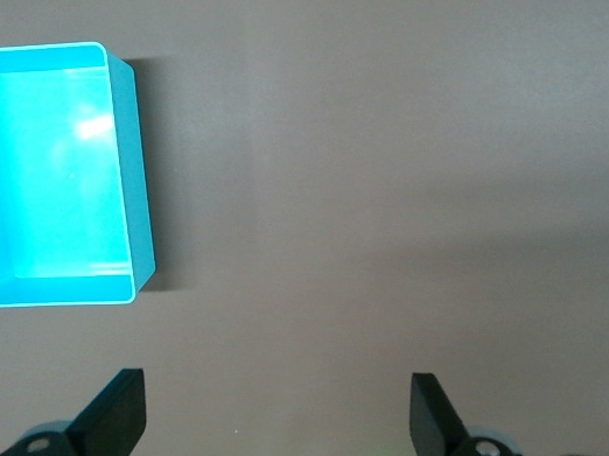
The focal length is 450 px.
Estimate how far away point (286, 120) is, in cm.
62.7
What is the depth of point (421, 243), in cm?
65.3
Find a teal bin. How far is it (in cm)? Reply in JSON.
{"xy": [37, 169], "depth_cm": 65.3}
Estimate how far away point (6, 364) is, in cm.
71.3
